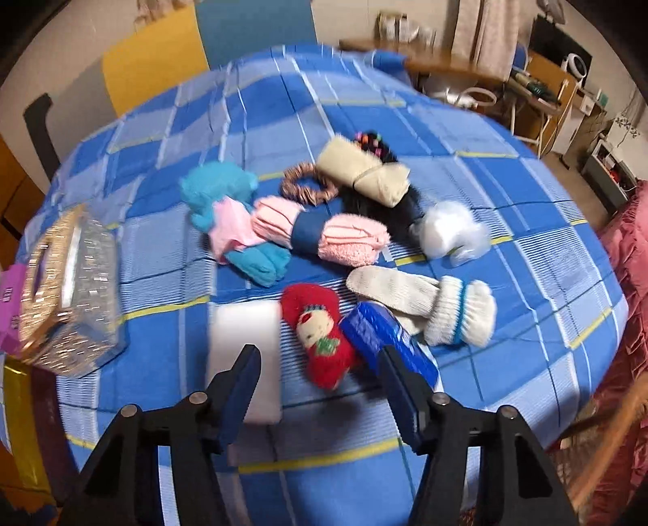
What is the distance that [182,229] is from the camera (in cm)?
26.7

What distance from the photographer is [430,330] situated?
16.5 cm

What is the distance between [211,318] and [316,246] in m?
0.116

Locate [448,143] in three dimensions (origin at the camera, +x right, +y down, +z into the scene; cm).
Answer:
(20.8, -22.2, 31.2)

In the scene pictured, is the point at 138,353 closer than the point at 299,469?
No

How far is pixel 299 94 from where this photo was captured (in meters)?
0.348

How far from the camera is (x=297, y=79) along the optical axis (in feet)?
1.176

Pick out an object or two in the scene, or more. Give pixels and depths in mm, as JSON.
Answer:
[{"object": "checked tabletop", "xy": [324, 478], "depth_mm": 144}]

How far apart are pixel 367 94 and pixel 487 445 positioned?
1.657 ft

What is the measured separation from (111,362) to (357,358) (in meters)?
0.260

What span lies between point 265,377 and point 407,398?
115 mm

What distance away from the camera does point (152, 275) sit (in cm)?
24.1

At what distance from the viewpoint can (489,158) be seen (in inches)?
11.71

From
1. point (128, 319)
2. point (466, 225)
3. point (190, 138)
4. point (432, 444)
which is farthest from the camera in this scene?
point (190, 138)

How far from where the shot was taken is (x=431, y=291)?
17.2 cm

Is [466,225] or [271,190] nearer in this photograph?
[466,225]

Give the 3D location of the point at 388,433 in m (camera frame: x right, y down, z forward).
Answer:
(0.053, 0.114, 0.157)

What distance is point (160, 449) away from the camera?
15.3cm
